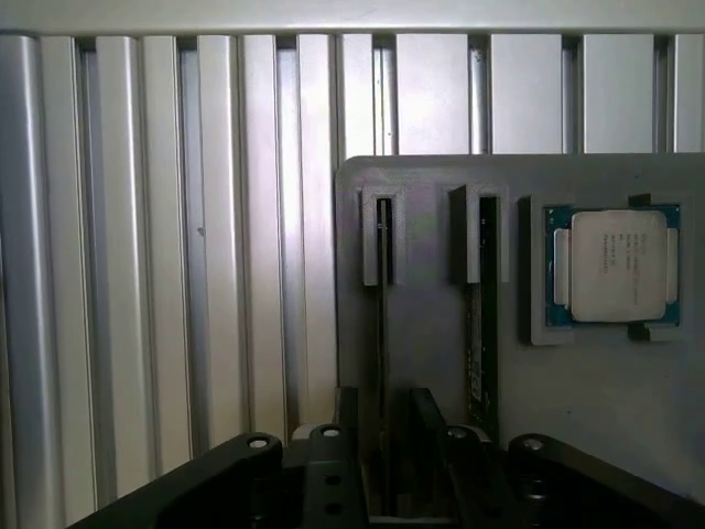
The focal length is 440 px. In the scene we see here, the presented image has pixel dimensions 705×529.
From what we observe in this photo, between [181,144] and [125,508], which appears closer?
[125,508]

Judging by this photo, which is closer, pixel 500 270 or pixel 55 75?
pixel 500 270

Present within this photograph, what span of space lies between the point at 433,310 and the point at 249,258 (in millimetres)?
79

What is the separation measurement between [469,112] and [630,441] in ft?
0.50

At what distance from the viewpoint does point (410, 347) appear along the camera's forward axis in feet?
0.57

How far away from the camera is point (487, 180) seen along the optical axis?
0.17m

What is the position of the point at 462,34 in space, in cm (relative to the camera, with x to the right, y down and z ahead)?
(4.6, -9.8, 17.9)

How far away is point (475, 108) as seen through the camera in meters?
0.18

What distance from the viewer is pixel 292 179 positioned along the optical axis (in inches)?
7.12

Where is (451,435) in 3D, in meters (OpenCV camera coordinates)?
(0.025, 0.042, 0.108)

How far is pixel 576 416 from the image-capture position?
17.9 centimetres

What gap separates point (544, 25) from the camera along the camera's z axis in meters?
0.18

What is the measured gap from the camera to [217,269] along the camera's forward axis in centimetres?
18.0

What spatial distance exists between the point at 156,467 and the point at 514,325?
6.33 inches

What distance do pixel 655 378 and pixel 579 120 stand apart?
0.372 ft

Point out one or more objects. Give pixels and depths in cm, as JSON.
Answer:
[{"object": "slotted holder", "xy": [429, 320], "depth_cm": 17.5}]

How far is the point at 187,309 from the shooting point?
182 millimetres

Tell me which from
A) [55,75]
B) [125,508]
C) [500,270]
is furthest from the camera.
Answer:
[55,75]
